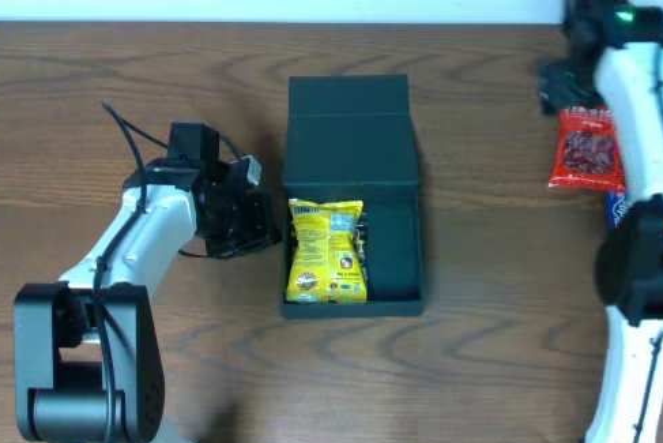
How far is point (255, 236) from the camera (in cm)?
79.2
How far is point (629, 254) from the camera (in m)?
0.552
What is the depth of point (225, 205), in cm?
76.0
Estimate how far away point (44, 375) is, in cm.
45.4
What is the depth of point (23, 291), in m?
0.458
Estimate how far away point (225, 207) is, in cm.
75.7
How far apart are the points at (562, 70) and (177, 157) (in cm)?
50.0
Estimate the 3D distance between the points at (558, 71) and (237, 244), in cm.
47.6
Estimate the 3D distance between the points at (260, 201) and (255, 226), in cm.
3.4
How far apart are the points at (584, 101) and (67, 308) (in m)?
0.650
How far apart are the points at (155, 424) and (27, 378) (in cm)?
10.1
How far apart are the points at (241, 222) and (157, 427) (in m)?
0.330
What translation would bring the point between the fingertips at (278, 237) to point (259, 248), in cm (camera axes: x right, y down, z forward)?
-1.2, 1.5, -8.2
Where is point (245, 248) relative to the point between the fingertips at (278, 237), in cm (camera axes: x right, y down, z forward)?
-3.0, 1.5, -8.3
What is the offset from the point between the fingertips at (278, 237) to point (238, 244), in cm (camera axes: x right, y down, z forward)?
-3.6, 1.0, -9.5
